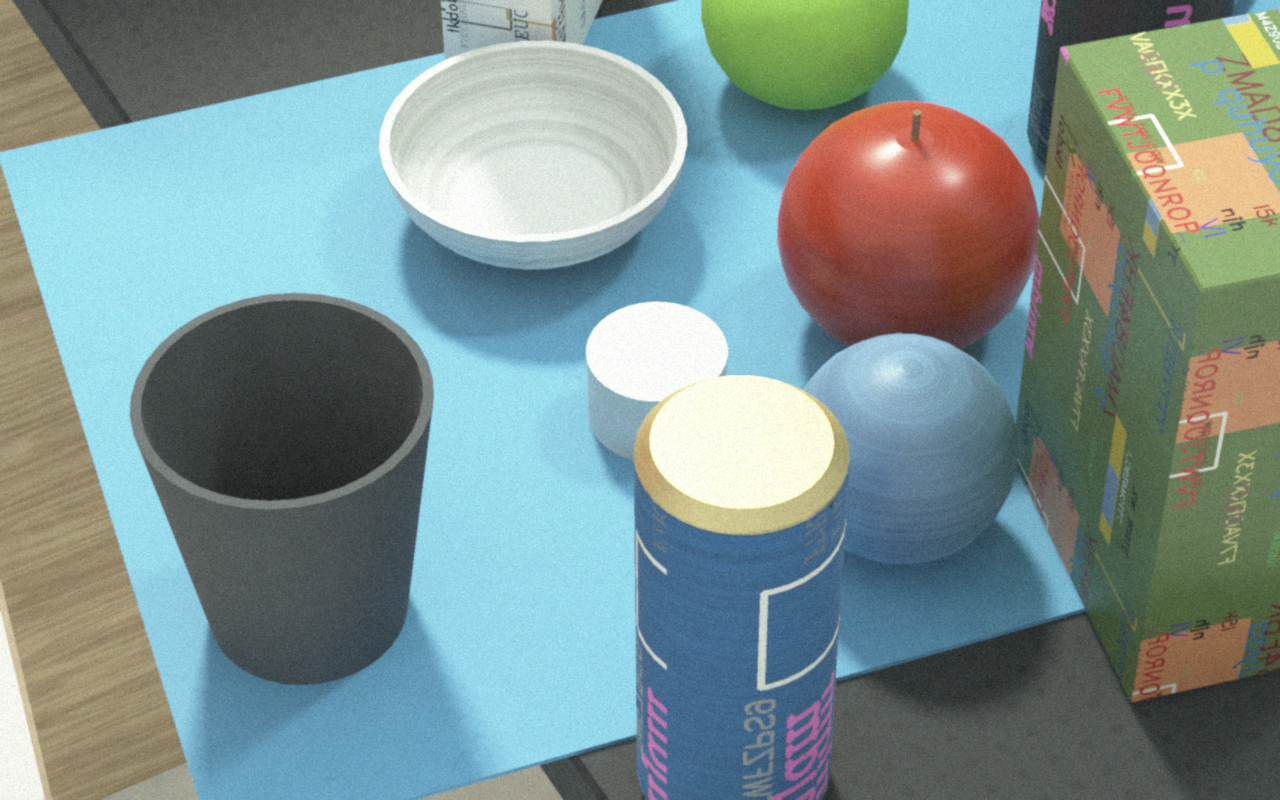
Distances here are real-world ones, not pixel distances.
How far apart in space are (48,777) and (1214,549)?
107.0 cm

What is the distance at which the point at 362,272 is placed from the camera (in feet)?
3.24

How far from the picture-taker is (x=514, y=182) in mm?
1011

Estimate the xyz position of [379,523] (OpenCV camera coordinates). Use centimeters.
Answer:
(-7.0, 3.3, 82.1)

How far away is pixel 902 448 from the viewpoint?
2.792ft

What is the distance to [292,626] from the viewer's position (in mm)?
842

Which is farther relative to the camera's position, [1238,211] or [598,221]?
[598,221]

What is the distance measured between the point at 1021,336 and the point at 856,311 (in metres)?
0.07

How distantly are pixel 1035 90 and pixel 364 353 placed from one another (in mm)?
270

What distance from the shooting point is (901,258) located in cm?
90.6

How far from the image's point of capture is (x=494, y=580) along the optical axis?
89.4 cm

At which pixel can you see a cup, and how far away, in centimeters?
[289,437], 88.0 centimeters

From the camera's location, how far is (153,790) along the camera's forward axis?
1.79 meters

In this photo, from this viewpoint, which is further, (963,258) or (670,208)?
(670,208)

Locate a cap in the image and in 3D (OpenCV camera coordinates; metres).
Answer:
(646,365), at (0.002, -0.010, 0.918)

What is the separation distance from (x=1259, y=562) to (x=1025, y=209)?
0.15 meters

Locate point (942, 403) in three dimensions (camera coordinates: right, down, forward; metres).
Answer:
(0.085, 0.001, 0.855)

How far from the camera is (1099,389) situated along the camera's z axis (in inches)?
32.87
